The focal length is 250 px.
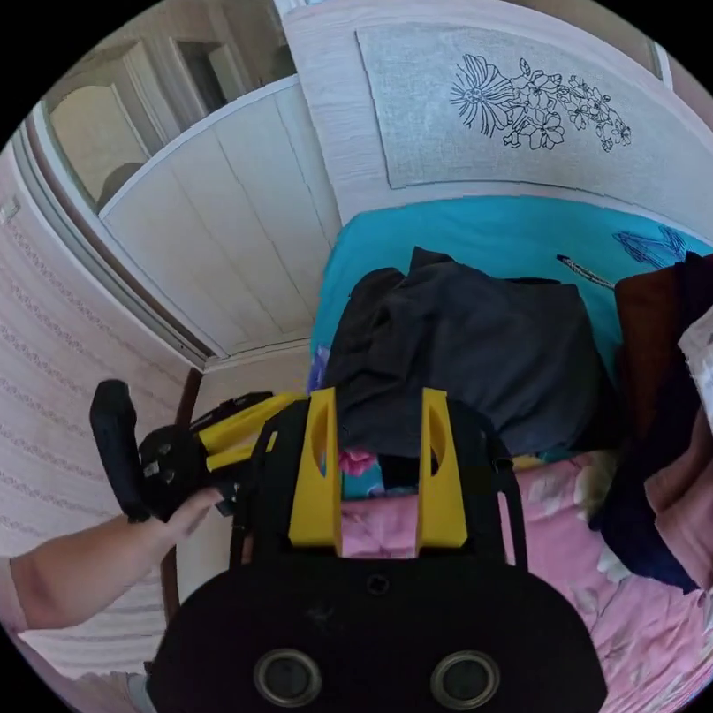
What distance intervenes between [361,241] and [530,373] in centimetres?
31.4

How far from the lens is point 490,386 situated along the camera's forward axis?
20.3 cm

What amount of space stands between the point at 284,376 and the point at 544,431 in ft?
3.252

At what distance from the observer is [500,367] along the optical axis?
208 mm

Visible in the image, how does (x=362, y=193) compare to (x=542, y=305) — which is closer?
(x=542, y=305)

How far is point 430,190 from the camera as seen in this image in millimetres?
381

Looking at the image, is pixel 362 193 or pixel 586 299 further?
pixel 362 193

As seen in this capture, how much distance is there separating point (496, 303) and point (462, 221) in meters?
0.210

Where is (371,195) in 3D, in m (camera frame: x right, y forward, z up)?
(0.021, 0.401, 0.291)

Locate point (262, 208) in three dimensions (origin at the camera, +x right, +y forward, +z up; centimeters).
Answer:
(-25.8, 59.8, 40.4)

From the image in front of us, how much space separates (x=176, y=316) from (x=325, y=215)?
0.778 metres

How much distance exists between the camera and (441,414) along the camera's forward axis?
0.092m

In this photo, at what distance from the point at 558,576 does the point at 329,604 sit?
0.213 meters

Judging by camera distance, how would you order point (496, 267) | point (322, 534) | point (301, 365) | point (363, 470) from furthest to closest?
point (301, 365) → point (496, 267) → point (363, 470) → point (322, 534)

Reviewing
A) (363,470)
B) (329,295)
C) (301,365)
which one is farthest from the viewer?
(301,365)

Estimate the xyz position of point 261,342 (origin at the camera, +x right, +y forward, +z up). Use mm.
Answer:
(-435, 1094, 71)

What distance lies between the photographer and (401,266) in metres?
0.330

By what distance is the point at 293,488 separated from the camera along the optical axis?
0.224 feet

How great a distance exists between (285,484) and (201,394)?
1.342 metres

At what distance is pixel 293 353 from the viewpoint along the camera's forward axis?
1074 millimetres

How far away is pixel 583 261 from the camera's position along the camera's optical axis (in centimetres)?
28.9

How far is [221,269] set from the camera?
30.06 inches

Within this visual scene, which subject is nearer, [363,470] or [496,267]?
[363,470]
